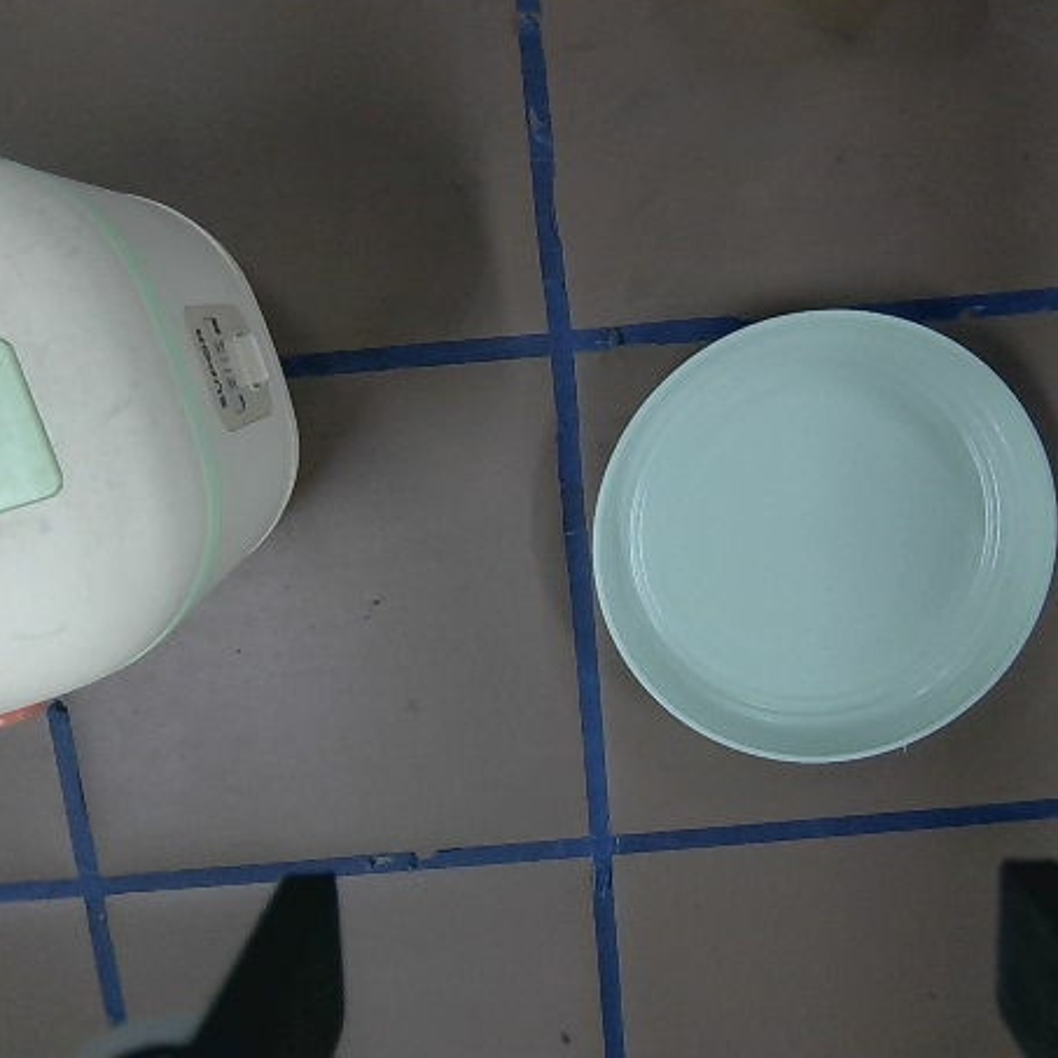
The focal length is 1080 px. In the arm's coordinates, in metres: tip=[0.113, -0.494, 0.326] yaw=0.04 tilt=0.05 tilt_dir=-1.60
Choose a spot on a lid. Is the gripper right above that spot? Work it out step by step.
Lid: pixel (19, 486)
Spot straight below the gripper: (614, 530)
Gap right in the image: about -0.167 m
Gap up in the image: about 0.045 m
Image right, in the arm's axes = (cos(yaw), sin(yaw)) = (cos(0.04), sin(0.04)) = (0.999, 0.040)
Image up, in the arm's axes = (-sin(yaw), cos(yaw)) = (-0.040, 0.999)
Move = gap right * image right + gap up * image up = -0.167 * (0.999, 0.040) + 0.045 * (-0.040, 0.999) = (-0.169, 0.038) m
Target = tip + move = (0.113, -0.494) + (-0.169, 0.038) = (-0.056, -0.456) m
Length of the move = sqrt((-0.169)^2 + 0.038^2) = 0.173 m
Lined up (within 0.02 m)? 0.173 >= 0.02, so no
